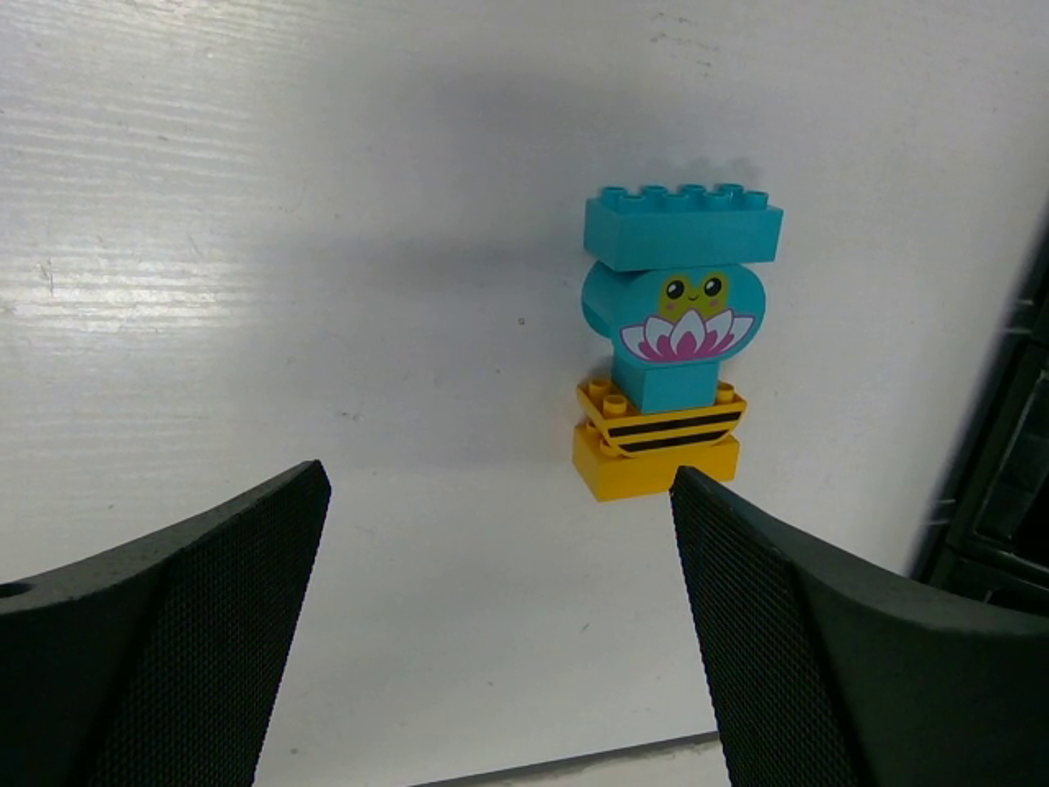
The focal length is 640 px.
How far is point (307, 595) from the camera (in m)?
0.282
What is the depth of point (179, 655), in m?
0.087
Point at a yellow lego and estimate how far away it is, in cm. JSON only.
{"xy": [628, 454], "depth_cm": 25.3}
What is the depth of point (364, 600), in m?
0.291
